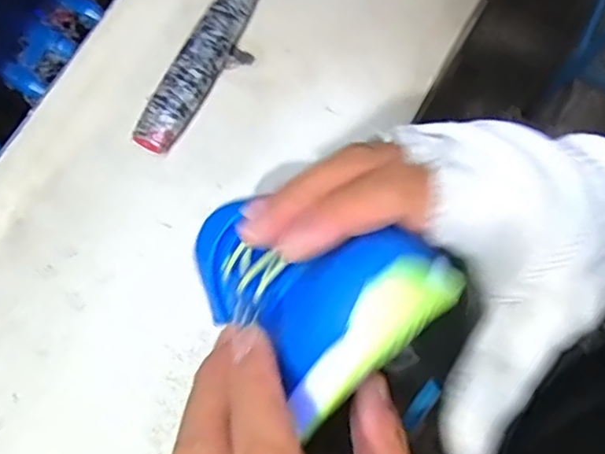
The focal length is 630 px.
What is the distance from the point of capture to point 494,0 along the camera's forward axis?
1.235 m

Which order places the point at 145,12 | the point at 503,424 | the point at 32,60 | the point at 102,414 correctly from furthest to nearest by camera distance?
the point at 32,60, the point at 145,12, the point at 102,414, the point at 503,424

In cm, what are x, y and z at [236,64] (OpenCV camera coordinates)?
(-4.5, -11.1, 42.7)

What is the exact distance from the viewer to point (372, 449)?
238 mm

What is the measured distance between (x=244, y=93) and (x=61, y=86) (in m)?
0.124

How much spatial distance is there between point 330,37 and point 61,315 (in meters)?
0.256

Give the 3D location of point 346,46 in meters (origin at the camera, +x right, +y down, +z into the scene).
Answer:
(0.030, -0.124, 0.432)

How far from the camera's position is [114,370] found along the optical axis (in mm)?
385

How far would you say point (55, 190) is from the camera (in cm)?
40.4

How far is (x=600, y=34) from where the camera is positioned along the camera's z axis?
1183mm

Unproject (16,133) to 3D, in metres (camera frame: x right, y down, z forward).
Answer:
(-0.194, -0.064, 0.420)

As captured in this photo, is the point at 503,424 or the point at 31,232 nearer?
the point at 503,424

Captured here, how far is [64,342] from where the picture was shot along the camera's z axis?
38.7 cm

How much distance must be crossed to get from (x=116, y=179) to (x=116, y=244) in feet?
0.139

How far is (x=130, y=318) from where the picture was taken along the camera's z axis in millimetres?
392

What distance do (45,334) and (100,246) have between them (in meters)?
0.064

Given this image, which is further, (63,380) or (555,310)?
(63,380)

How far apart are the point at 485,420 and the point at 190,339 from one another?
0.207 metres

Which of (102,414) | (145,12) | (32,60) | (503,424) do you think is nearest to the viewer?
(503,424)

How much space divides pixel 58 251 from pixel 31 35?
207 mm

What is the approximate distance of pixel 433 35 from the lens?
1.423ft

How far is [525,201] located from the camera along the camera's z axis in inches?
8.93

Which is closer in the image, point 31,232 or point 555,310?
point 555,310
